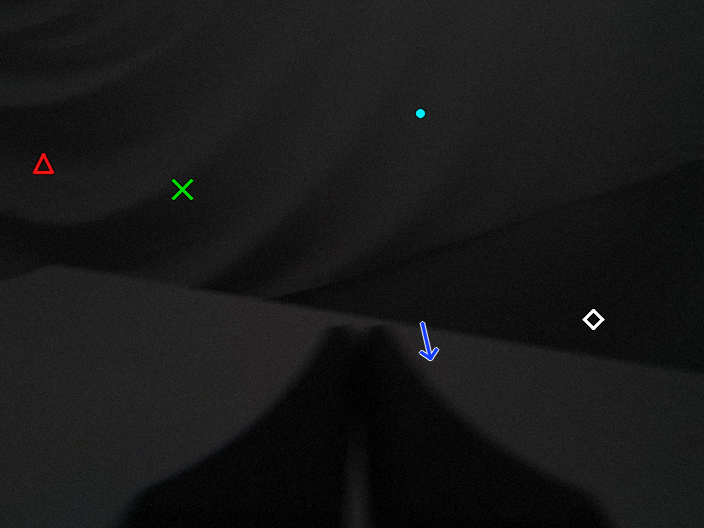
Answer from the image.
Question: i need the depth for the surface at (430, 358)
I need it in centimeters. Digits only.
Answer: 68.5

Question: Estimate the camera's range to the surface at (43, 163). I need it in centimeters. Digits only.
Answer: 132.5

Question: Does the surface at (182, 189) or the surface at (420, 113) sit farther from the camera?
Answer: surface at (182, 189)

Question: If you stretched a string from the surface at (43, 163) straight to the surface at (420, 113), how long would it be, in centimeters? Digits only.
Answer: 94.6

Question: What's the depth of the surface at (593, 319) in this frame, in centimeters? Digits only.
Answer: 95.1

